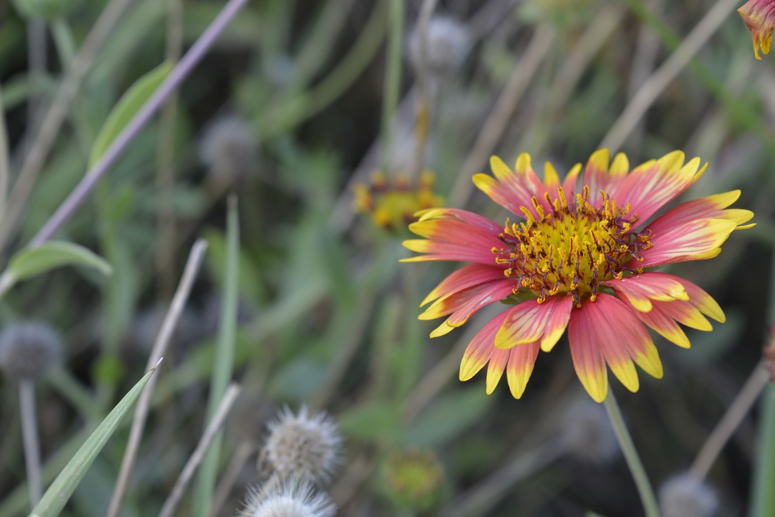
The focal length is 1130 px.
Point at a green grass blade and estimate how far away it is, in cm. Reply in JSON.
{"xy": [220, 359], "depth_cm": 22.6}
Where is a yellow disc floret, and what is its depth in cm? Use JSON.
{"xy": [570, 245], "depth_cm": 20.9}
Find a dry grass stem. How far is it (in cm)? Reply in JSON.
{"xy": [501, 113], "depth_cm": 31.0}
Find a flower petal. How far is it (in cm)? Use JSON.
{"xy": [700, 212], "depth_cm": 19.9}
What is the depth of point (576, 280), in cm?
20.1
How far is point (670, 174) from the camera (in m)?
0.208
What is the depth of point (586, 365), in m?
0.185
